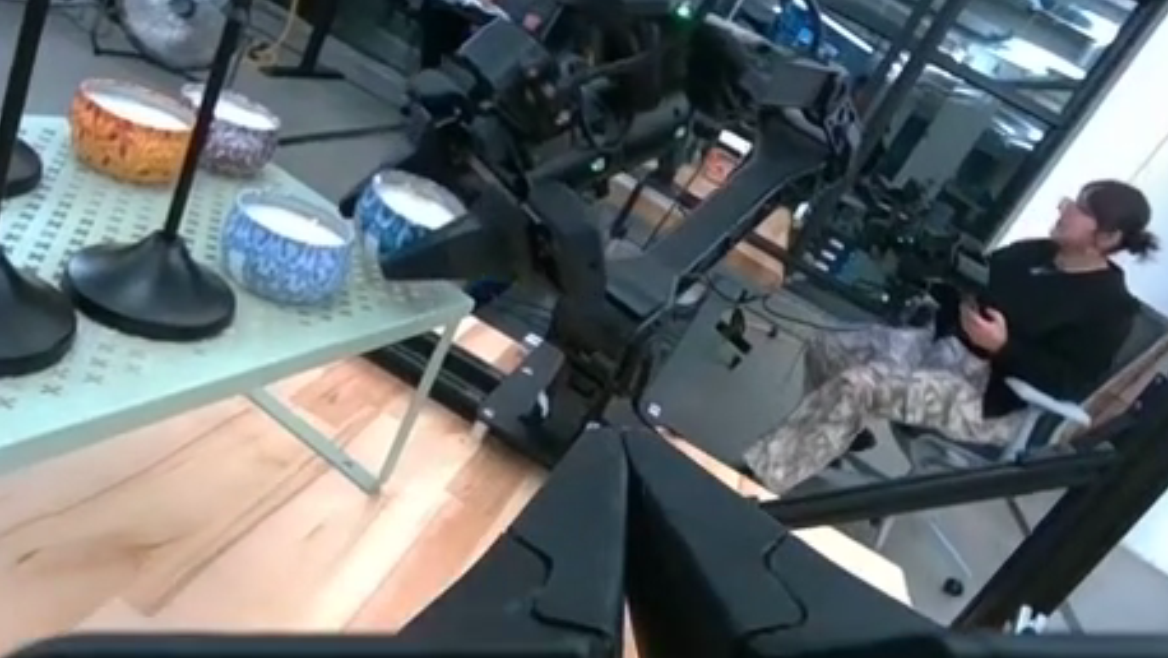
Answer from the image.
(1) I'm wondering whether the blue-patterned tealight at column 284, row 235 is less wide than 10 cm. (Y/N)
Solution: Y
